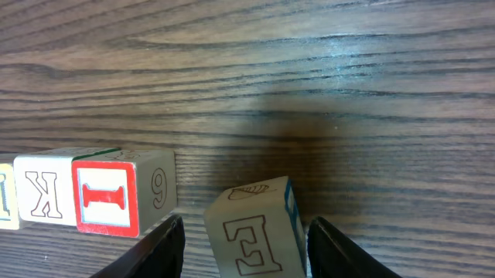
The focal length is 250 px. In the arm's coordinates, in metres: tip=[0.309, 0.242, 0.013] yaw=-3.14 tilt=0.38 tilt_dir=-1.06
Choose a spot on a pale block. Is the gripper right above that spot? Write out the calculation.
Pale block: pixel (124, 178)
Where the gripper would land: (244, 229)
Offset right in the picture ≈ -0.045 m
Offset up in the picture ≈ 0.018 m
Picture right, in the arm's axes = (cos(yaw), sin(yaw)) = (cos(-3.14), sin(-3.14)) = (-1.000, -0.002)
Picture up, in the arm's axes = (-sin(yaw), cos(yaw)) = (0.002, -1.000)
Move = offset right * picture right + offset up * picture up = -0.045 * (-1.000, -0.002) + 0.018 * (0.002, -1.000) = (0.045, -0.018) m
Goal = tip + move = (0.309, 0.242) + (0.045, -0.018) = (0.354, 0.224) m
Distance to move = sqrt(0.045^2 + (-0.018)^2) = 0.048 m
Lined up (within 0.02 m)? 0.048 >= 0.02, so no
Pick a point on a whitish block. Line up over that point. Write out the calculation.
Whitish block: pixel (43, 167)
Where the gripper would land: (244, 229)
Offset right in the picture ≈ -0.083 m
Offset up in the picture ≈ 0.021 m
Picture right, in the arm's axes = (cos(yaw), sin(yaw)) = (cos(-3.14), sin(-3.14)) = (-1.000, -0.002)
Picture up, in the arm's axes = (-sin(yaw), cos(yaw)) = (0.002, -1.000)
Move = offset right * picture right + offset up * picture up = -0.083 * (-1.000, -0.002) + 0.021 * (0.002, -1.000) = (0.083, -0.021) m
Goal = tip + move = (0.309, 0.242) + (0.083, -0.021) = (0.392, 0.221) m
Distance to move = sqrt(0.083^2 + (-0.021)^2) = 0.086 m
Already lined up (within 0.02 m)? 0.086 >= 0.02, so no
